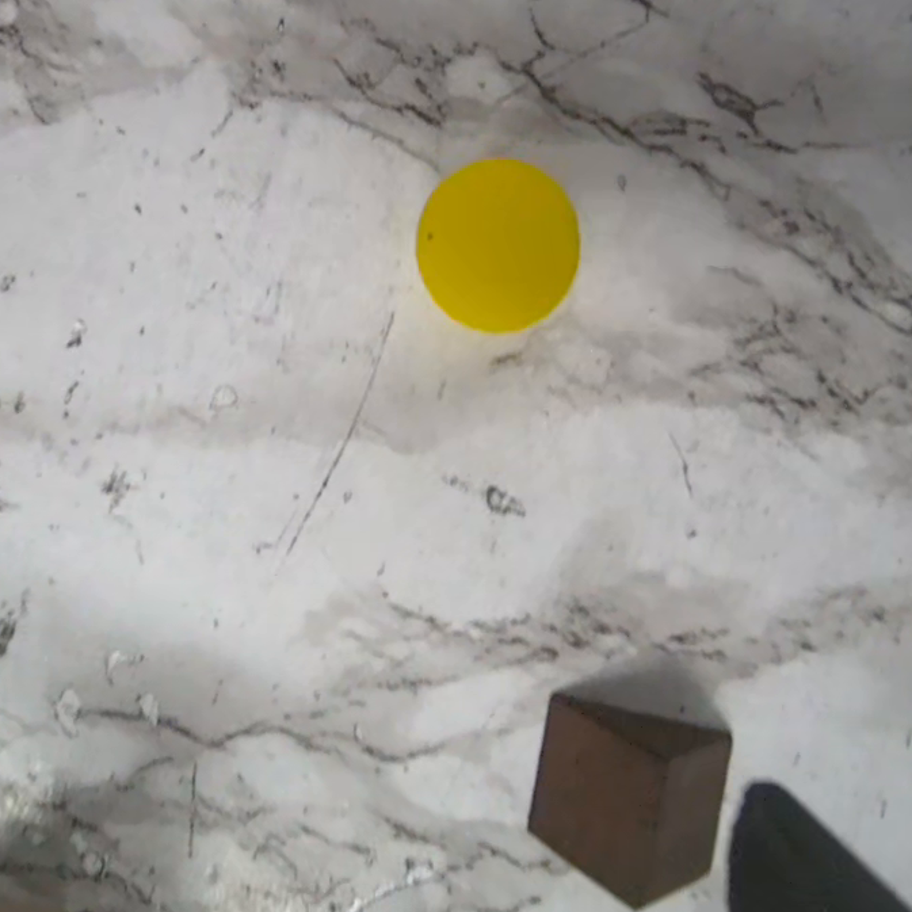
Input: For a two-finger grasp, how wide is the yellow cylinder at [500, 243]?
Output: Approx. 3.0 cm.
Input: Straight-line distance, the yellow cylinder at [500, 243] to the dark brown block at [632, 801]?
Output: Approx. 10.6 cm.
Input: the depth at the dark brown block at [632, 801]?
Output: Approx. 17.8 cm.
